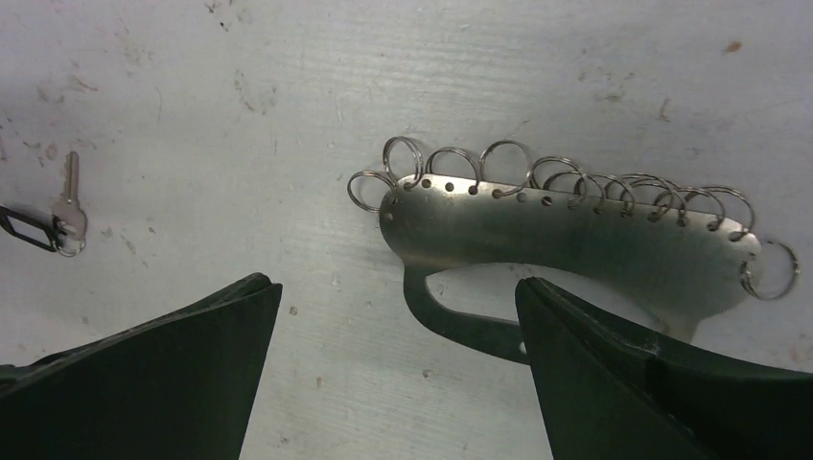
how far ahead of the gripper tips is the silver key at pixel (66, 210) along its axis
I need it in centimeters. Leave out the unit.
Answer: 8.5
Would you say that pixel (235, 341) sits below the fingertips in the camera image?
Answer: yes
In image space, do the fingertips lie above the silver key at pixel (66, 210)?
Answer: no
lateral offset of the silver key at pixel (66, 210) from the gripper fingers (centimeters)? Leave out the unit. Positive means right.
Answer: -19.8
